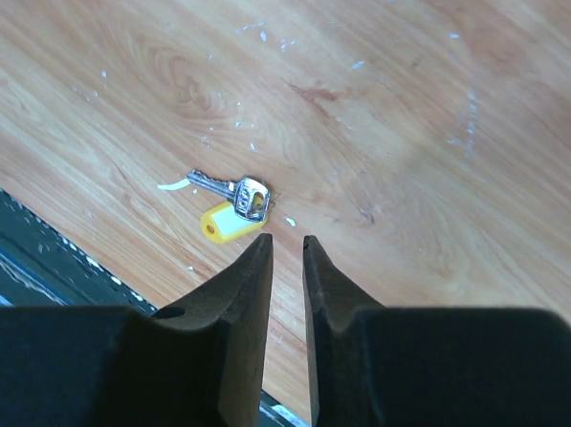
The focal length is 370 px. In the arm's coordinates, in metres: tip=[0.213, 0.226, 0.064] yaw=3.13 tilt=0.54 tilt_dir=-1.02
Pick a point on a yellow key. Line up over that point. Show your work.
Yellow key: pixel (222, 225)
Where the gripper would land: (321, 193)
Gap right in the image ≈ -0.060 m
Gap up in the image ≈ -0.028 m
Image right, in the arm's axes = (cos(yaw), sin(yaw)) = (cos(3.13), sin(3.13)) = (-1.000, 0.012)
Image up, in the arm's axes = (-sin(yaw), cos(yaw)) = (-0.012, -1.000)
Move = gap right × image right + gap up × image up = -0.060 × (-1.000, 0.012) + (-0.028) × (-0.012, -1.000) = (0.060, 0.027) m
Goal = tip + move = (0.213, 0.226) + (0.060, 0.027) = (0.273, 0.253) m
Distance to move = √(0.060² + 0.027²) = 0.066 m
Lined up before moving (within 0.02 m)? 0.066 ≥ 0.02, so no
